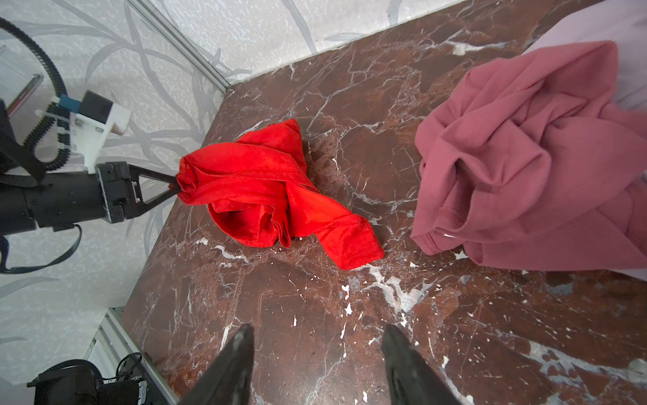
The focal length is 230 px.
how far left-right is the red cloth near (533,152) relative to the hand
right by 16.3cm

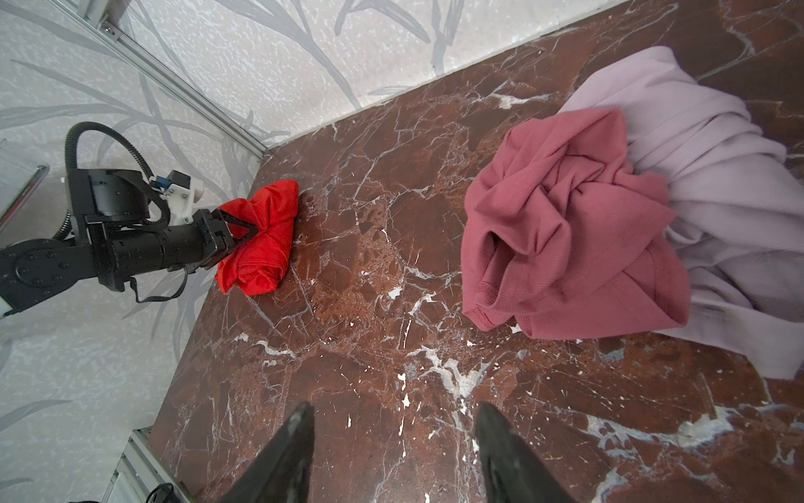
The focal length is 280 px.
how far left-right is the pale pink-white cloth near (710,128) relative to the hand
right by 23.4cm

